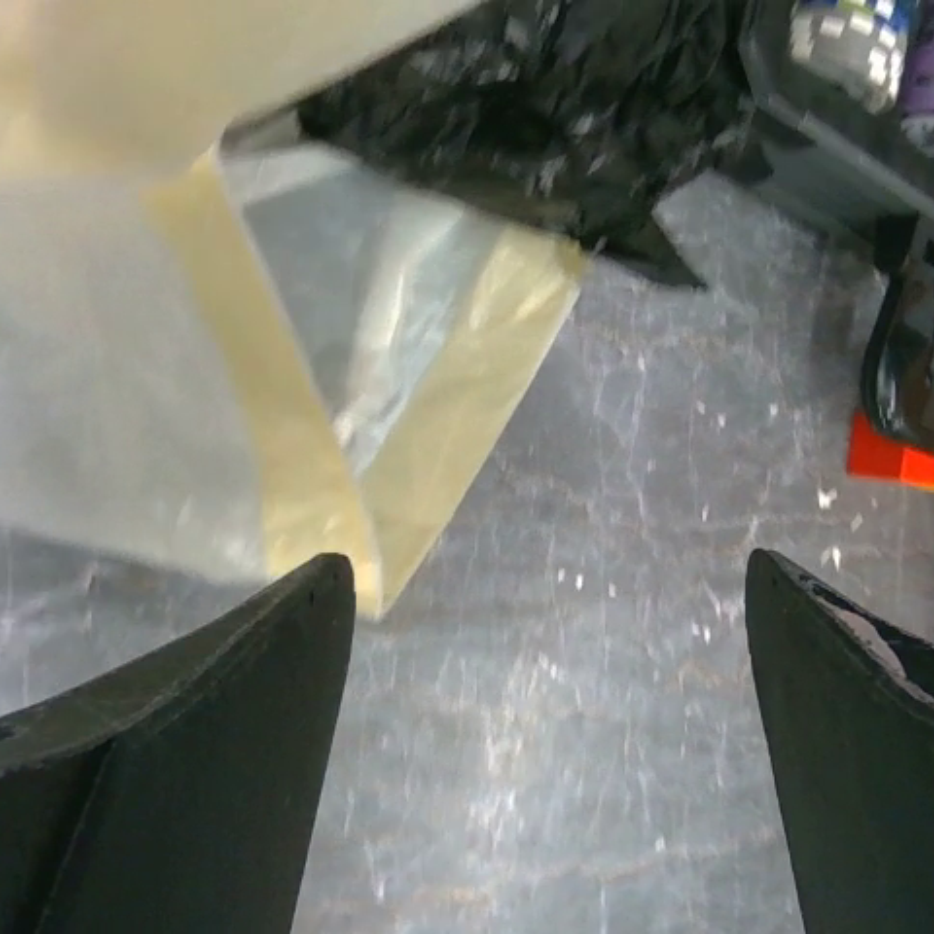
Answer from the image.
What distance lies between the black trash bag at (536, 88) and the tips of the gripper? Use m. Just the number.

0.109

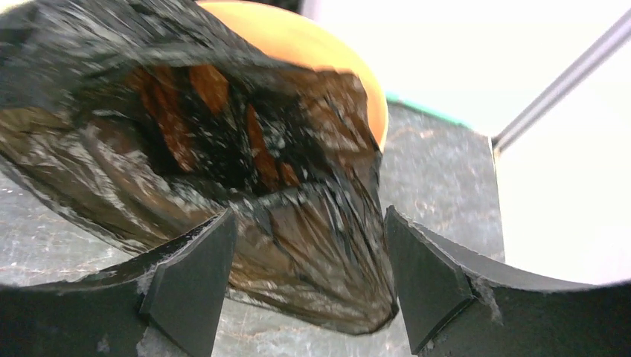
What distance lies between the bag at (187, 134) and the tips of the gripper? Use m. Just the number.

0.200

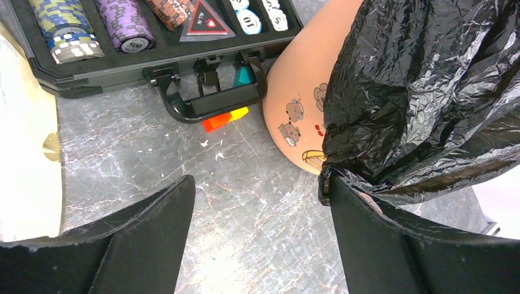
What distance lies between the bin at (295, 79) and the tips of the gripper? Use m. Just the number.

0.176

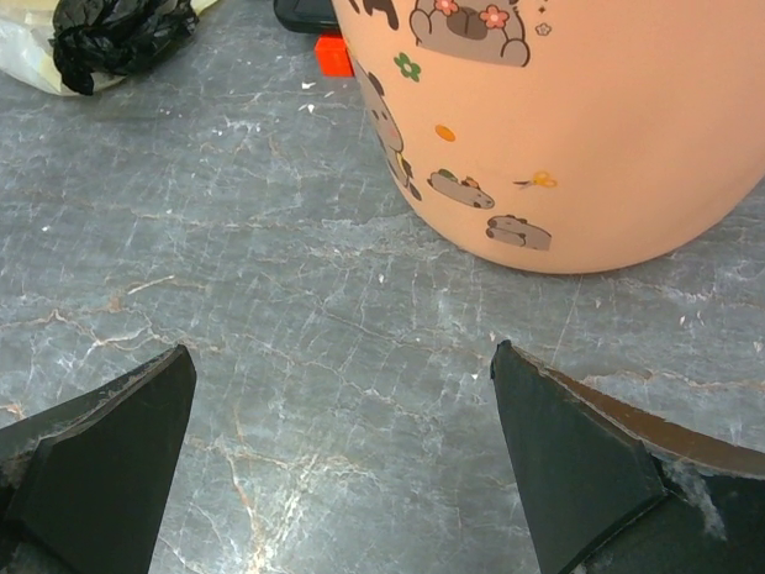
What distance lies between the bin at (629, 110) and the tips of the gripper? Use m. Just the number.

0.118

